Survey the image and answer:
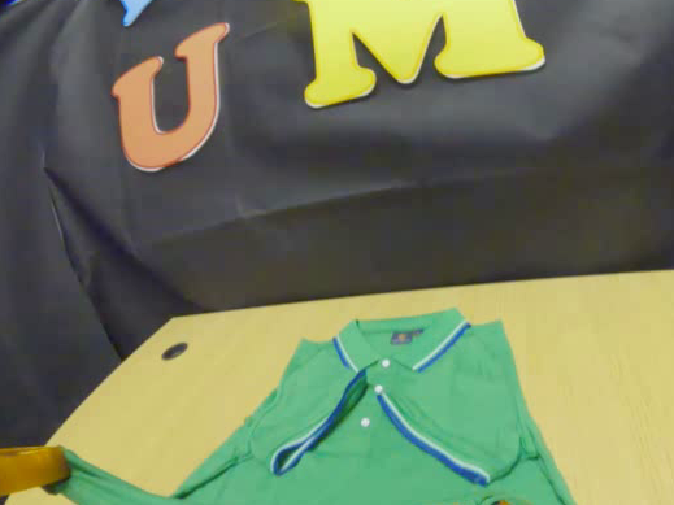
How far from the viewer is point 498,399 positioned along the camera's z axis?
1.150ft

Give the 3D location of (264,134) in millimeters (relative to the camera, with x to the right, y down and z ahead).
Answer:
(-137, -230, 689)

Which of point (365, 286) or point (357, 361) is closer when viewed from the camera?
point (357, 361)

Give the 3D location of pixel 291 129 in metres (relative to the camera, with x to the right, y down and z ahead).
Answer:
(-0.088, -0.232, 0.669)

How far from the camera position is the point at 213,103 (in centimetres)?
71.6

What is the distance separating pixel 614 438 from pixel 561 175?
0.43 m

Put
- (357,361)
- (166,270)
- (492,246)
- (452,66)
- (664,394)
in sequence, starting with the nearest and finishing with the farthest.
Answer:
(664,394), (357,361), (452,66), (492,246), (166,270)

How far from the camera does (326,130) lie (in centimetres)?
64.5

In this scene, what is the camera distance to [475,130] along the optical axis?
1.847 ft

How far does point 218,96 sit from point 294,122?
0.610 ft

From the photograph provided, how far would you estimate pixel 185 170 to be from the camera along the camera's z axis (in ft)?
2.53

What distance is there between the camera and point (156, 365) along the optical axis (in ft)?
2.23

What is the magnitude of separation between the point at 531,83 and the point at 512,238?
275 mm

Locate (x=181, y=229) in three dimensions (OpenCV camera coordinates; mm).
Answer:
(-321, -66, 807)

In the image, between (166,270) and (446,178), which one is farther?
(166,270)

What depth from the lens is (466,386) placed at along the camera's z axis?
1.272 ft

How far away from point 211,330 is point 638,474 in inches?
28.18

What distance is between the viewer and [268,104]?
26.58 inches

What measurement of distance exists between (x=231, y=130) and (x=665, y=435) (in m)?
0.79

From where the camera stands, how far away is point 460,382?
1.302ft

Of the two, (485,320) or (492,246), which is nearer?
(485,320)

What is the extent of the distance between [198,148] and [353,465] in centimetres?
67.1

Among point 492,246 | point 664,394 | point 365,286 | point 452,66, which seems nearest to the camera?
point 664,394
